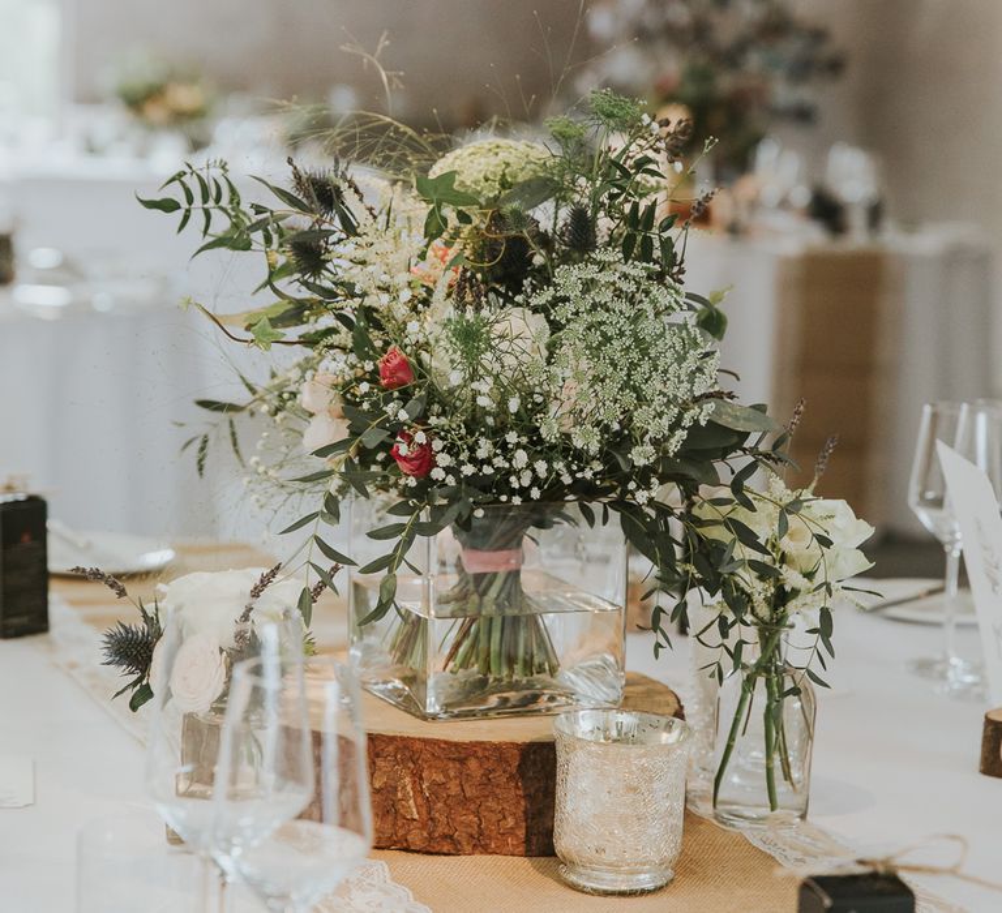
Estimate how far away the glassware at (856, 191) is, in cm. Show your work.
Edge pixels: (860, 147), (846, 236)
Real size ≈ 19.2 cm
Apparent size = √((860 − 846)² + (236 − 147)²) = 90 px
Focal length ≈ 2730 px
Distance = focal length × real size ÷ apparent size = 2730 × 19.2 ÷ 90 = 582.4 cm
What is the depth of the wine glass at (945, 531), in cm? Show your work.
Edge pixels: (926, 403), (947, 686)
Real size ≈ 18.2 cm
Apparent size = √((947 − 926)² + (686 − 403)²) = 284 px
Distance = focal length × real size ÷ apparent size = 2730 × 18.2 ÷ 284 = 175.0 cm
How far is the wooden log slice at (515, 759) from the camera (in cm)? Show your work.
Edge pixels: (366, 743), (683, 717)
Real size ≈ 16.7 cm
Apparent size = √((683 − 366)² + (743 − 717)²) = 318 px
Distance = focal length × real size ÷ apparent size = 2730 × 16.7 ÷ 318 = 143.4 cm
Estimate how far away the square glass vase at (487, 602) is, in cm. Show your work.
Edge pixels: (349, 614), (624, 614)
Real size ≈ 14.9 cm
Apparent size = 624 − 349 = 275 px
Distance = focal length × real size ÷ apparent size = 2730 × 14.9 ÷ 275 = 147.9 cm
